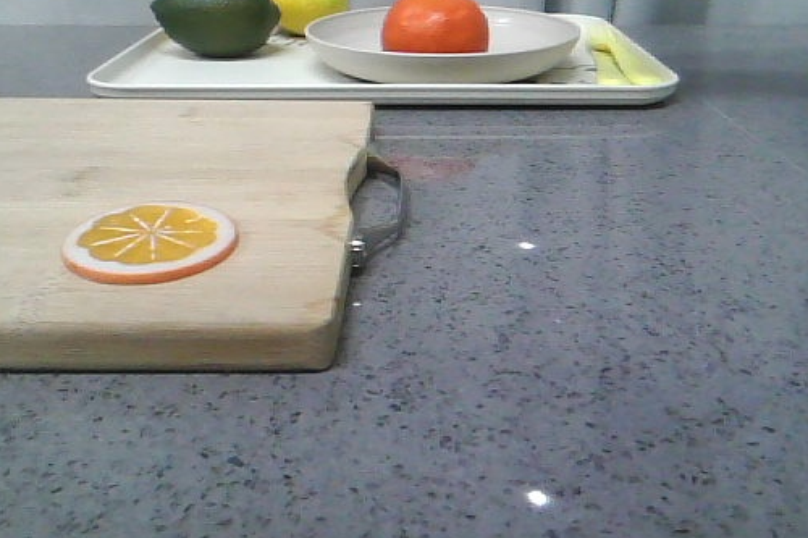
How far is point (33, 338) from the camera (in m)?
0.230
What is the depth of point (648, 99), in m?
0.484
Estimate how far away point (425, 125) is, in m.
0.490
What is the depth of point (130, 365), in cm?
23.3
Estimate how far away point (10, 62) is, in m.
0.779
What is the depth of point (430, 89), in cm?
48.6
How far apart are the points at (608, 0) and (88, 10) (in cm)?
49.1
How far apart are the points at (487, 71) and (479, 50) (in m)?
0.014
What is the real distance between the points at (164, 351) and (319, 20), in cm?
46.9
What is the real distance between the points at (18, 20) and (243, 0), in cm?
31.0
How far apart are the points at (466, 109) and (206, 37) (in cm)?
21.5
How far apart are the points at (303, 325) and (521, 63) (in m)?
0.313
